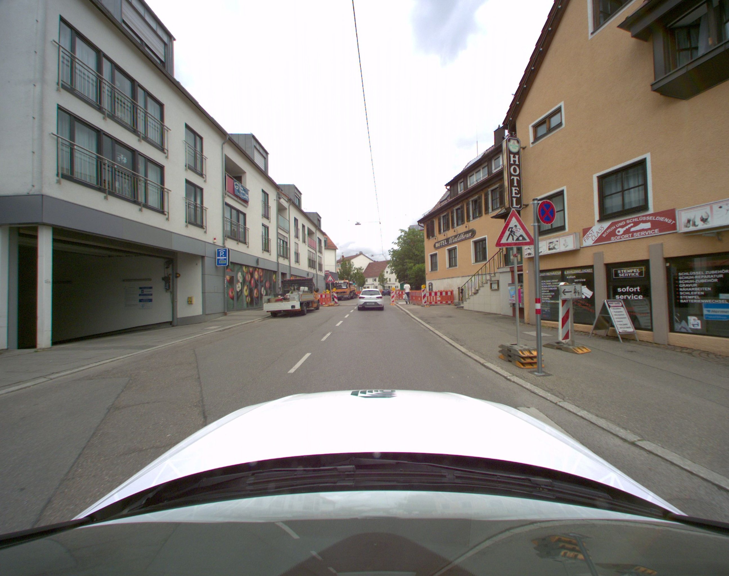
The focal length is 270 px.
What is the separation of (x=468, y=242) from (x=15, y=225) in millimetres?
19797

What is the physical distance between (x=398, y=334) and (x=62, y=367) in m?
8.00

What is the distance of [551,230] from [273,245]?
68.8 feet

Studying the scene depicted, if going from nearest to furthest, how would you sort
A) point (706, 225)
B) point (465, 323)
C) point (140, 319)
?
point (706, 225) < point (465, 323) < point (140, 319)

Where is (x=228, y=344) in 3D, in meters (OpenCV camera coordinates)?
(-4.13, 1.67, 7.98)

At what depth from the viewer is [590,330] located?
8.01 metres

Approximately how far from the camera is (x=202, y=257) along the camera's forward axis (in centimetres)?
1461

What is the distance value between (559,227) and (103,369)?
12730 millimetres

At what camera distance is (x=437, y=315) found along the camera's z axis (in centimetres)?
1358

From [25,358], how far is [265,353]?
6.17m

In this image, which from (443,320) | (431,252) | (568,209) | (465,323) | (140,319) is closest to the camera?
(568,209)

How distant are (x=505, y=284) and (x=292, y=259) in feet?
72.5

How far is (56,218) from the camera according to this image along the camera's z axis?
802cm

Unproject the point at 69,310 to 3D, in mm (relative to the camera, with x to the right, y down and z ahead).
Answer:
(-16497, 1327, 15009)

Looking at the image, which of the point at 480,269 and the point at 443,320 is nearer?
the point at 443,320

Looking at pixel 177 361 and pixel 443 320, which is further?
pixel 443 320

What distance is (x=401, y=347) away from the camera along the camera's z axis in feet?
22.7

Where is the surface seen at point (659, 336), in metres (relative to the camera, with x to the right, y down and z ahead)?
(6.88, 1.17, 6.47)

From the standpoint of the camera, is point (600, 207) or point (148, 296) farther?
point (148, 296)

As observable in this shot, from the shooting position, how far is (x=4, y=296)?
8.01 metres

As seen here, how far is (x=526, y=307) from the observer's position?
33.3 feet

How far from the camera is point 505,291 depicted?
12.5 metres

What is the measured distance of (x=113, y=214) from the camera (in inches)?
385
